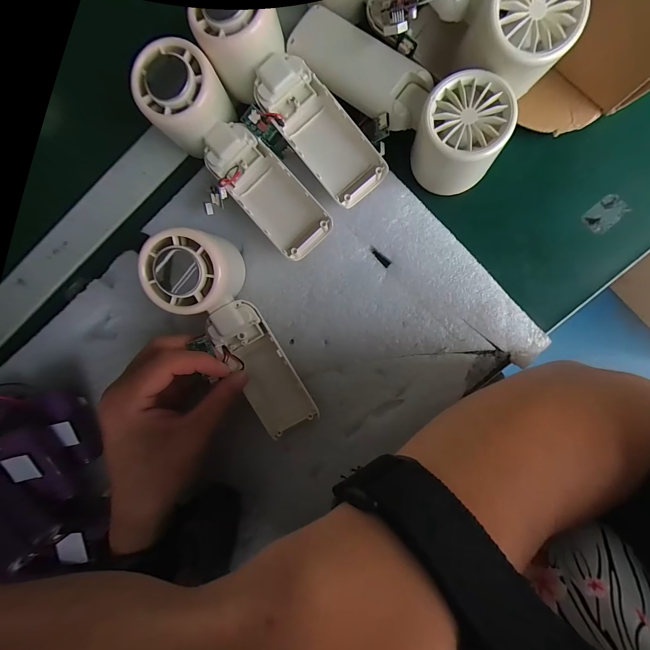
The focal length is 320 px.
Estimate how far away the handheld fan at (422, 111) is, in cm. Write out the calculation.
Endpoints: (313, 7), (482, 178)
True size ≈ 16.3 cm
Size in pixels = √((482 - 313)² + (178 - 7)²) = 240 px
Depth = focal length · true size / size in pixels = 320 · 16.3 / 240 = 21.7 cm
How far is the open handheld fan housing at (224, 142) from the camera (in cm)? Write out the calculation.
Endpoints: (144, 46), (306, 256)
True size ≈ 18.9 cm
Size in pixels = √((306 - 144)² + (256 - 46)²) = 265 px
Depth = focal length · true size / size in pixels = 320 · 18.9 / 265 = 22.8 cm
